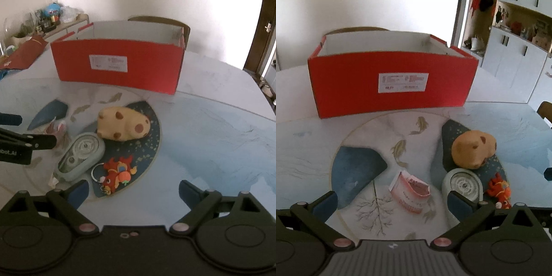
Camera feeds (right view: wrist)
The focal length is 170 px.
- the pink-and-white packet seen at (410,193) - width: 30 millimetres.
- farther from viewpoint the pink-and-white packet seen at (410,193) vs the pale oval tape dispenser seen at (462,185): The pale oval tape dispenser.
- more remote of the red open box seen at (392,82) and the tan plush animal seen at (474,148): The red open box.
